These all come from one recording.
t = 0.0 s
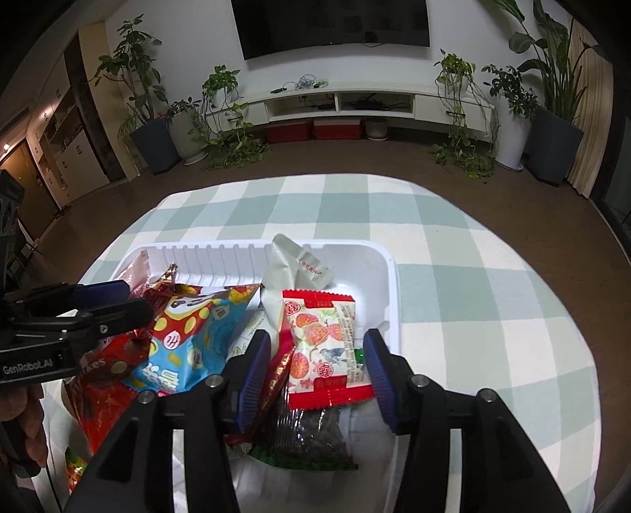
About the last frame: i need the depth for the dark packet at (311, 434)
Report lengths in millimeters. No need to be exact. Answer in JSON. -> {"result_mm": 105}
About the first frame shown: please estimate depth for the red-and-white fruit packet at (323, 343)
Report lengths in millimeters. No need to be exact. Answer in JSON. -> {"result_mm": 117}
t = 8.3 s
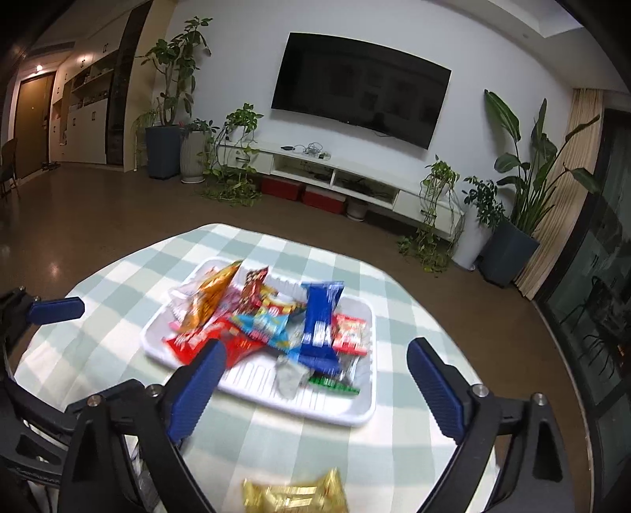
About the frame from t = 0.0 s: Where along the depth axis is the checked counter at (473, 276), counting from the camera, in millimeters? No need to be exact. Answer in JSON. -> {"result_mm": 171}
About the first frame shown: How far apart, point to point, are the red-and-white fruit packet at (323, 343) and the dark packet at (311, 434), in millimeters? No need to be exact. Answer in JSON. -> {"result_mm": 50}
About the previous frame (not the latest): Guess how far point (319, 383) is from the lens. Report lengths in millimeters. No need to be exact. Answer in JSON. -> {"result_mm": 106}
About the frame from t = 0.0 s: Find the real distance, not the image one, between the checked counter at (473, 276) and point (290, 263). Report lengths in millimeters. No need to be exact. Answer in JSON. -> {"result_mm": 149}
